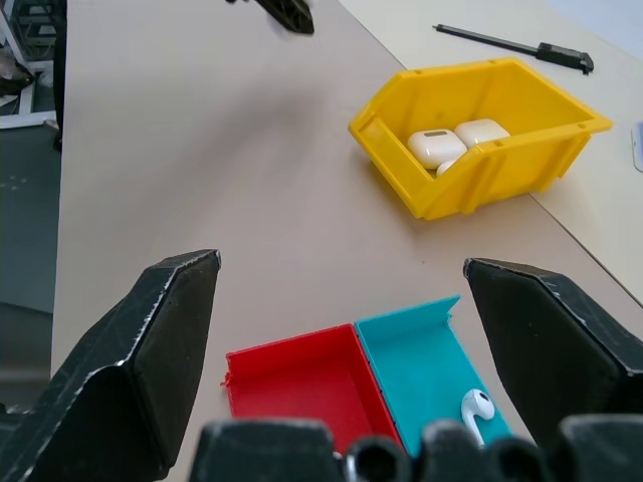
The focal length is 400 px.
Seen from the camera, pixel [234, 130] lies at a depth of 0.38 metres.
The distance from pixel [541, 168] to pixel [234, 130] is 0.27 metres.
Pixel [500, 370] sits 0.08 metres from the camera.
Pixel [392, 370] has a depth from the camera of 0.23 metres.
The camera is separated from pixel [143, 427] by 0.06 metres.
